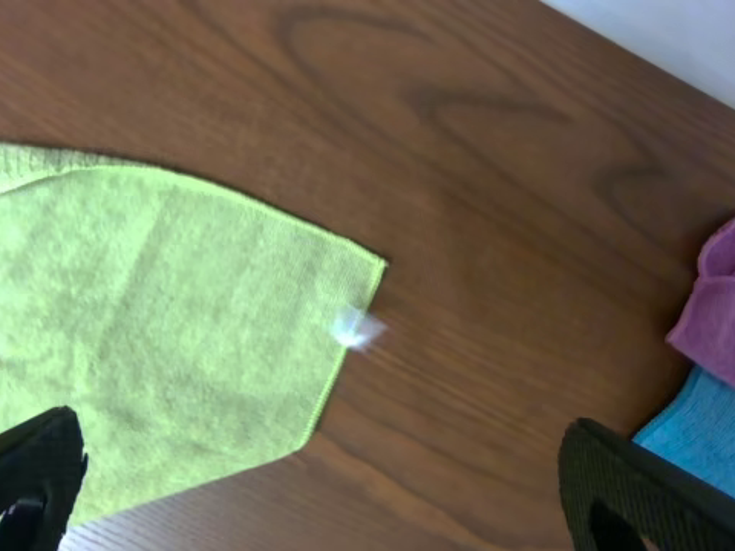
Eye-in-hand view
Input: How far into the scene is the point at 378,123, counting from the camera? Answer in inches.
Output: Depth: 13.0 in.
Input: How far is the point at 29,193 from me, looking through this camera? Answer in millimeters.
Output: About 292 mm.
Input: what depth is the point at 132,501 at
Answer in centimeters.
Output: That's 28.7 cm.
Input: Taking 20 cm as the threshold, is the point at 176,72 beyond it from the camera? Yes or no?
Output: yes
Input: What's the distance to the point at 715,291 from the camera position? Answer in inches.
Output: Close to 13.4 in.
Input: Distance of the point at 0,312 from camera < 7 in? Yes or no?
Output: no
